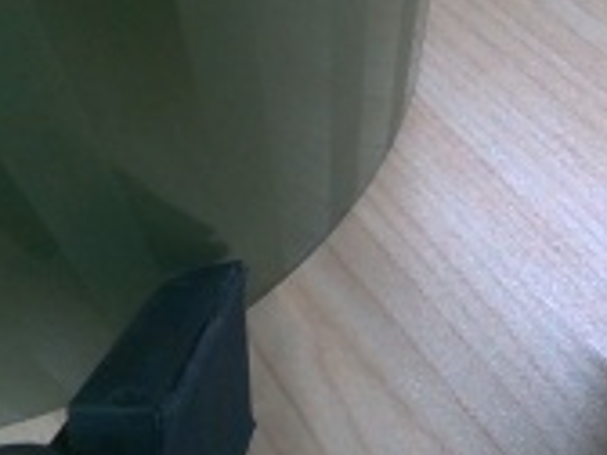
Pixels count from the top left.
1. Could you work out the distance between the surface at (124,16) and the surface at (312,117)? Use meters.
0.033 metres
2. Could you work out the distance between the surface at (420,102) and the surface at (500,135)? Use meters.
0.015 metres
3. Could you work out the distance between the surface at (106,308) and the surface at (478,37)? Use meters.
0.089 metres
